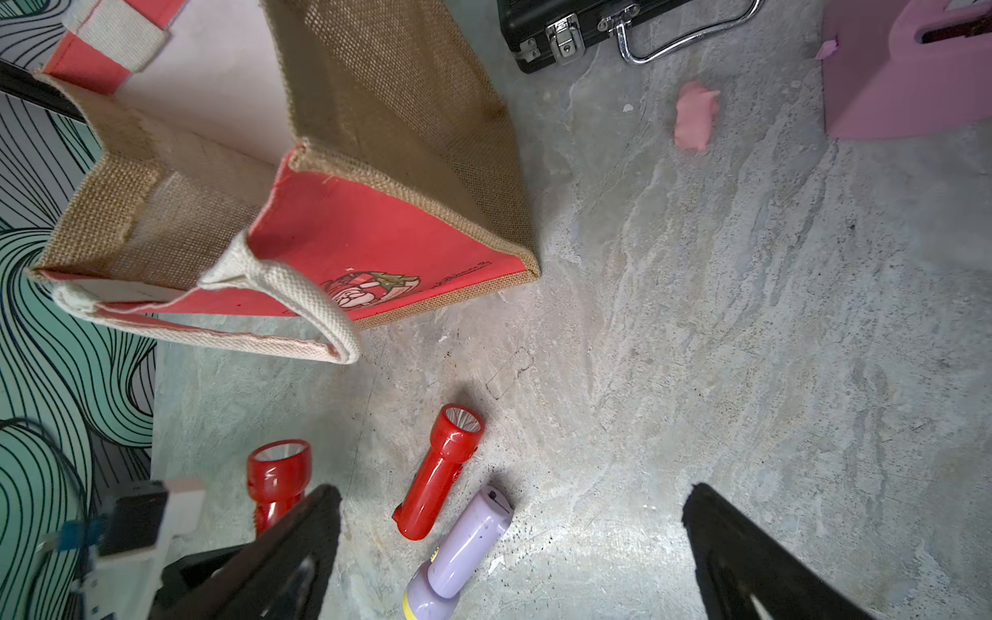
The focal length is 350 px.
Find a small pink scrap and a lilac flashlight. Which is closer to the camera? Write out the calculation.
Small pink scrap: at (697, 106), depth ≈ 26.9 cm
Lilac flashlight: at (439, 579), depth ≈ 29.9 cm
Comparison: 26.9 < 29.9
Answer: small pink scrap
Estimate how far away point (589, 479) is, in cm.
29.6
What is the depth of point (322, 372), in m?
0.424
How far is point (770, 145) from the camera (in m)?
0.271
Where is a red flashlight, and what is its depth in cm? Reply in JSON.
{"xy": [460, 427], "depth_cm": 30.6}
